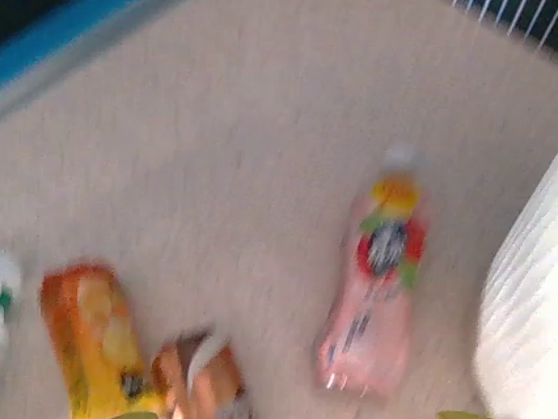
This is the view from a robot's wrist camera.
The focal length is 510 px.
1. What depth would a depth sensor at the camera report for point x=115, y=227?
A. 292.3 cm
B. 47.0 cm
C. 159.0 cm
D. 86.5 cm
B
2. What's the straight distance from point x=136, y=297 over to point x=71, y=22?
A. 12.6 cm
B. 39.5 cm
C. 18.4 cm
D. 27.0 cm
B
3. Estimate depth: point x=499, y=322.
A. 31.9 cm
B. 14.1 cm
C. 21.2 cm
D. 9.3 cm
A
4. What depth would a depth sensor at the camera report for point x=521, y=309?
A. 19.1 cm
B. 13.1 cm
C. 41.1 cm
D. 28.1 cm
D
